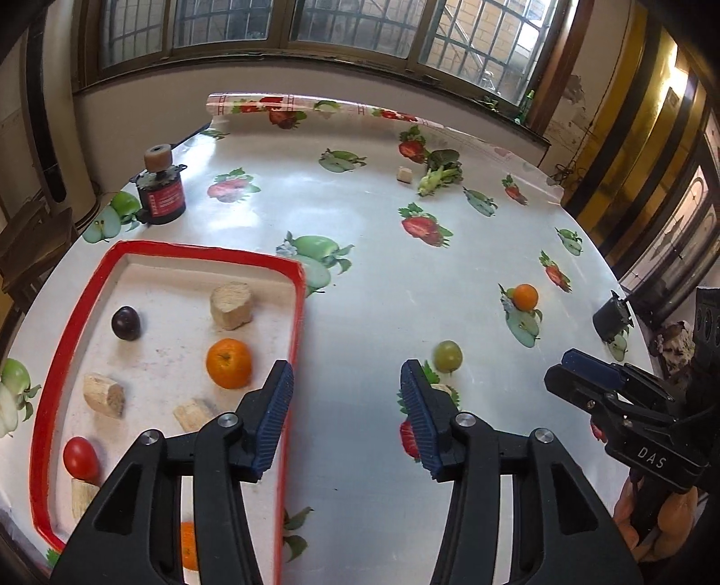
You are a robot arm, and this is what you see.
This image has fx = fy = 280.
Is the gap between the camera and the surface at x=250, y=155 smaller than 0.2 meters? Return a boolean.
false
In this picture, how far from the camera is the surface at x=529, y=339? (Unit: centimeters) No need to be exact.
I'd say 28 centimeters.
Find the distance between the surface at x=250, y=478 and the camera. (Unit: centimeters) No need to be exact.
That's 6 centimeters.
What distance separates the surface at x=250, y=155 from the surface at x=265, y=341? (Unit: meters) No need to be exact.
That's roughly 0.34 meters.
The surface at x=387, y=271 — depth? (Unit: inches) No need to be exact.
Its depth is about 12 inches.
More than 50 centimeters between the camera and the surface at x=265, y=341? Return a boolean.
false
